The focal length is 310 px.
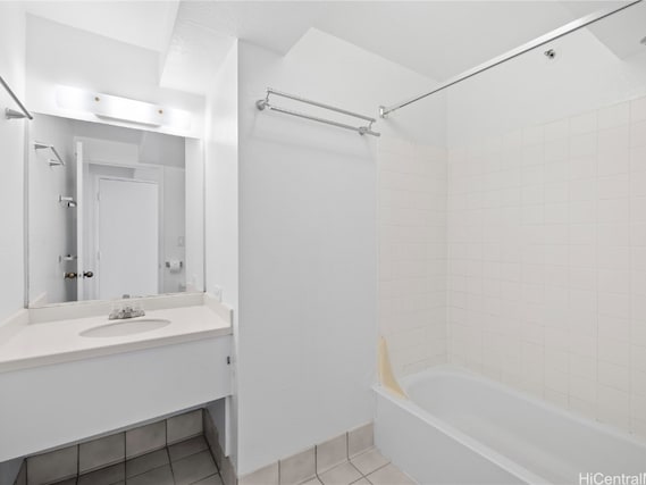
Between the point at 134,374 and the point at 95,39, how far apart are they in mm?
1735

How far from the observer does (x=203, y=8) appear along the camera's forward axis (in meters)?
1.27

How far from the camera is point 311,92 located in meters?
1.72

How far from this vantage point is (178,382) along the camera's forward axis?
1358 mm

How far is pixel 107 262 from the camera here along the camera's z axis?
5.49 feet

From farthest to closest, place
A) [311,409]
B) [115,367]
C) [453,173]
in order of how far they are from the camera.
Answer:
[453,173], [311,409], [115,367]

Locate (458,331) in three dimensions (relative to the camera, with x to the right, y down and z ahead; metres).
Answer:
(1.03, 0.68, 2.45)

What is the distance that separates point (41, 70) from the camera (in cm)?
149

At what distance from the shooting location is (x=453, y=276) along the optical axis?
2490 mm

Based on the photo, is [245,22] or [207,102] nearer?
[245,22]

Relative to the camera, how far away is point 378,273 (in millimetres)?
2077

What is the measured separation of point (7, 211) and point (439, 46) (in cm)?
250

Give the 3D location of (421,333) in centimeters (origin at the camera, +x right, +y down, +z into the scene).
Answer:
(72, 67, 234)

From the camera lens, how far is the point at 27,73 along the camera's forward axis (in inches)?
57.4

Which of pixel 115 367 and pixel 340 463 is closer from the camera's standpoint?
pixel 115 367

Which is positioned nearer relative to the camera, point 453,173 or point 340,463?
point 340,463

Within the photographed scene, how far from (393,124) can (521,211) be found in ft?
3.36

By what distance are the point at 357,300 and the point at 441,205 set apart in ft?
3.81

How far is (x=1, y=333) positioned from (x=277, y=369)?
1.13 m

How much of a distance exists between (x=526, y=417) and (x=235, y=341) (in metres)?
1.84

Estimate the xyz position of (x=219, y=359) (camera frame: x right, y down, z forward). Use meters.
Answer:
(-0.50, 0.56, 1.47)

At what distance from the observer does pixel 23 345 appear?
1.16 metres

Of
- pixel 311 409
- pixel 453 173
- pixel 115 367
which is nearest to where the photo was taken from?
pixel 115 367
